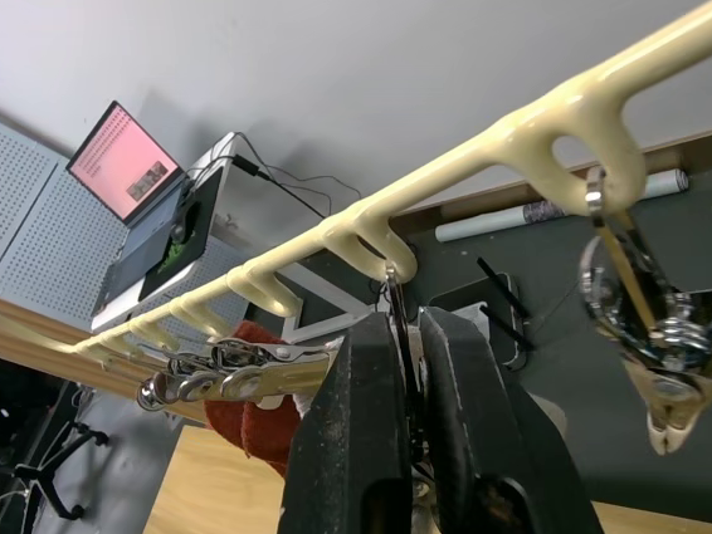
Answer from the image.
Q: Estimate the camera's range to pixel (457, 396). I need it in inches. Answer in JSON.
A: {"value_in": 2.7}
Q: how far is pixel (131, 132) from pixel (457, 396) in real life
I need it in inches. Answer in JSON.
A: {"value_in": 50.4}
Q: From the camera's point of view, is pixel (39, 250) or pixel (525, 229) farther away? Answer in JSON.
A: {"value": "pixel (39, 250)"}
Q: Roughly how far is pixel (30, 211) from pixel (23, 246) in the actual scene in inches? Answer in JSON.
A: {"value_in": 4.2}
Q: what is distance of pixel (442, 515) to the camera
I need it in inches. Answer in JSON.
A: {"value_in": 2.6}
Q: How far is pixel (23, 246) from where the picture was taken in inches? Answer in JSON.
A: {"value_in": 55.7}
